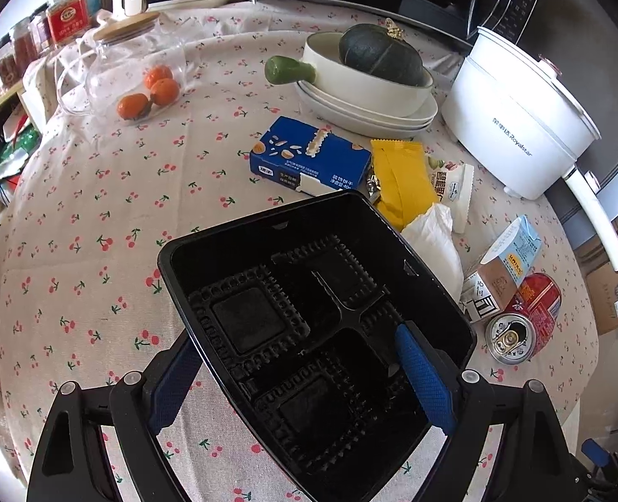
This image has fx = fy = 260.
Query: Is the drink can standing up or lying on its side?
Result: Lying on its side
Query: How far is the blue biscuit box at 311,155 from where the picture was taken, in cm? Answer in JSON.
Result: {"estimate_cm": 19.7}
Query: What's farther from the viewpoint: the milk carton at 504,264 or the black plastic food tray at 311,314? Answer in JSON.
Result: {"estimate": "milk carton"}
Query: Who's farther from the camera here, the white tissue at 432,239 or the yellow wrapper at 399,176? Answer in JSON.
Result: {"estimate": "yellow wrapper"}
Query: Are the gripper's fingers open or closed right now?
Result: Open
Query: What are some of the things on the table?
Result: Black tray, blue box, yellow wrapper, small carton, drink can, white pot, bowl and plates, glass jug
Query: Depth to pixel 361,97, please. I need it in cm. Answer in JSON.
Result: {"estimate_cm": 20.5}
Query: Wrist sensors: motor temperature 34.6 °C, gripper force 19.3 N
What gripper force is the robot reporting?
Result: 19.3 N
